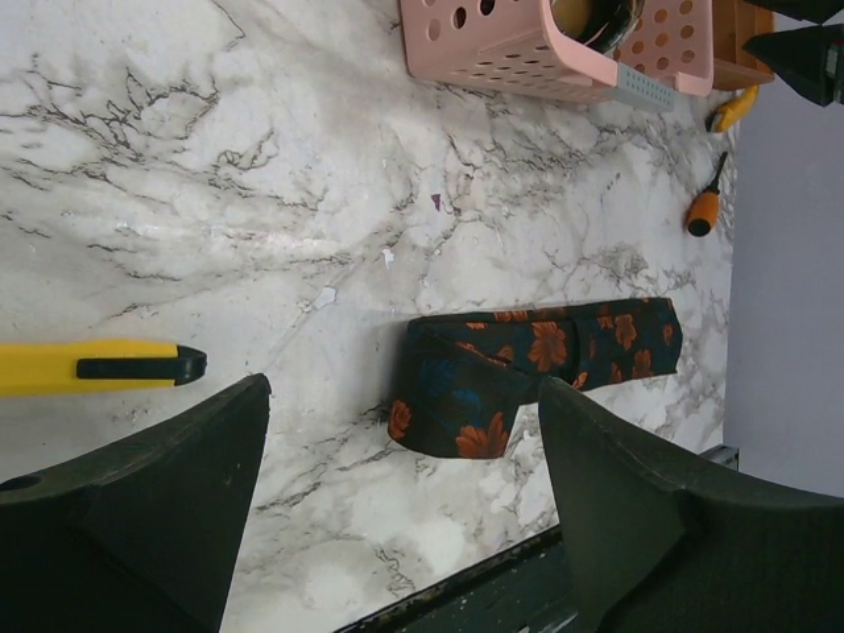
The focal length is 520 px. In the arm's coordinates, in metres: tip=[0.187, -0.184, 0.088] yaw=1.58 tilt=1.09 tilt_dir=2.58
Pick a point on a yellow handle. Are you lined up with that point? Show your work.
Yellow handle: pixel (33, 369)
Going straight down, the gripper lands at: (262, 366)
Offset right in the picture ≈ -0.076 m
Offset up in the picture ≈ 0.006 m
Picture right, in the arm's axes = (cos(yaw), sin(yaw)) = (cos(1.58), sin(1.58)) = (-0.009, 1.000)
Picture up, in the arm's axes = (-sin(yaw), cos(yaw)) = (-1.000, -0.009)
Move = offset right · picture right + offset up · picture up = -0.076 · (-0.009, 1.000) + 0.006 · (-1.000, -0.009) = (-0.005, -0.076) m
Goal = tip + move = (0.187, -0.184) + (-0.005, -0.076) = (0.182, -0.260) m
Length of the move = √((-0.005)² + (-0.076)²) = 0.076 m
Lined up (within 0.02 m)? 0.076 ≥ 0.02, so no
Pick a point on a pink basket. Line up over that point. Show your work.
Pink basket: pixel (511, 49)
Going straight down, the gripper lands at: (262, 366)
Offset right in the picture ≈ 0.080 m
Offset up in the picture ≈ 0.131 m
Picture right, in the arm's axes = (cos(yaw), sin(yaw)) = (cos(1.58), sin(1.58)) = (-0.009, 1.000)
Picture up, in the arm's axes = (-sin(yaw), cos(yaw)) = (-1.000, -0.009)
Move = offset right · picture right + offset up · picture up = 0.080 · (-0.009, 1.000) + 0.131 · (-1.000, -0.009) = (-0.132, 0.079) m
Goal = tip + move = (0.187, -0.184) + (-0.132, 0.079) = (0.055, -0.105) m
Length of the move = √((-0.132)² + 0.079²) = 0.154 m
Lined up already (within 0.02 m)? 0.154 ≥ 0.02, so no
